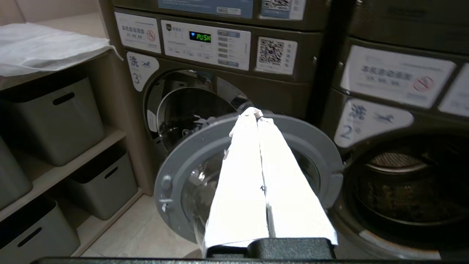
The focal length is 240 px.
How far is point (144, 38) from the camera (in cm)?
71.9
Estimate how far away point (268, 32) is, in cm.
56.7
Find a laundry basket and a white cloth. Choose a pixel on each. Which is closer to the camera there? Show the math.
Laundry basket: at (101, 185), depth ~ 112.9 cm
White cloth: at (39, 48), depth ~ 78.1 cm
Depths: 78.1 < 112.9
Closer to the camera: white cloth
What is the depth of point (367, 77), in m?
0.547
